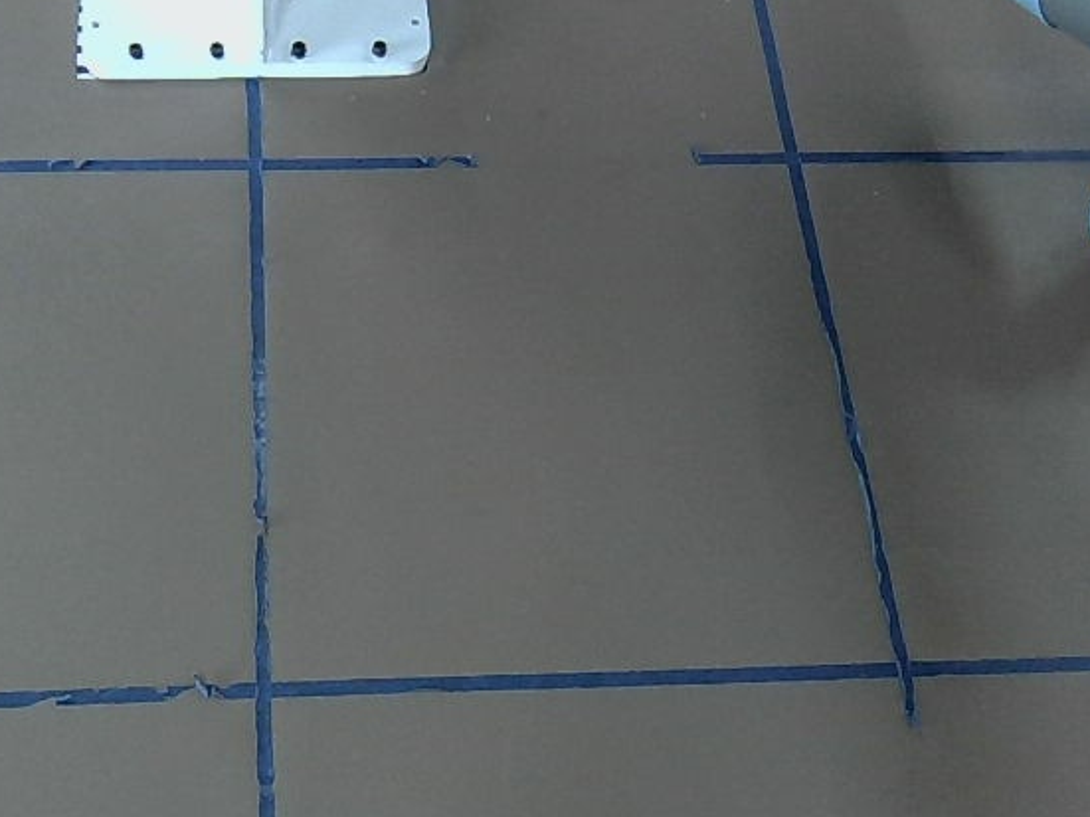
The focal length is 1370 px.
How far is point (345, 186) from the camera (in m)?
0.996
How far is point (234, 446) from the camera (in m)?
0.899
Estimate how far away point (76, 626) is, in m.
0.845
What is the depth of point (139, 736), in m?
0.818
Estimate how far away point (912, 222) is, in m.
1.006
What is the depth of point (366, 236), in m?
0.973
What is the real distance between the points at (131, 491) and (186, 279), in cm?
16.9
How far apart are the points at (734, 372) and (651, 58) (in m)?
0.282
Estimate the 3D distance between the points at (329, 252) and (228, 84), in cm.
16.8
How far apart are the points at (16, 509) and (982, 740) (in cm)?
62.2
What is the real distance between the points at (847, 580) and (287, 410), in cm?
38.1
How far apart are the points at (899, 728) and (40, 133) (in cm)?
72.0
